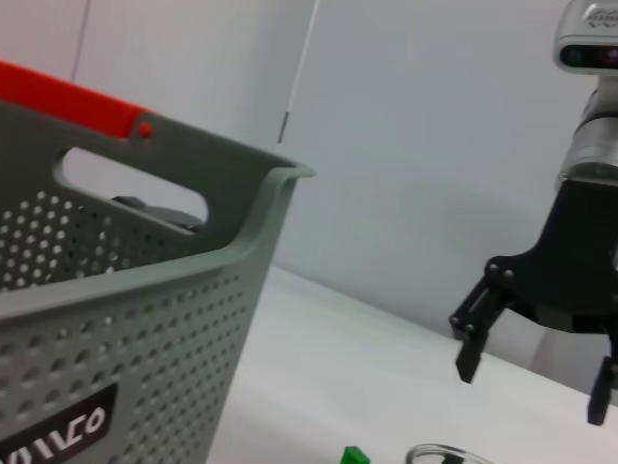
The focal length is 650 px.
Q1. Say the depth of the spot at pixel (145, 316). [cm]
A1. 22.9

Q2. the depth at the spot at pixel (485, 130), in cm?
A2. 76.8

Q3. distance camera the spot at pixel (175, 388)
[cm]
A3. 27.5

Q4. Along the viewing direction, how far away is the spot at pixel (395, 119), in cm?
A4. 80.0

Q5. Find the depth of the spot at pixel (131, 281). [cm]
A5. 20.4

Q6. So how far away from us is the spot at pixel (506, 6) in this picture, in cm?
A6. 74.7

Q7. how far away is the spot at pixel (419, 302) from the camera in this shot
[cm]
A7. 81.6

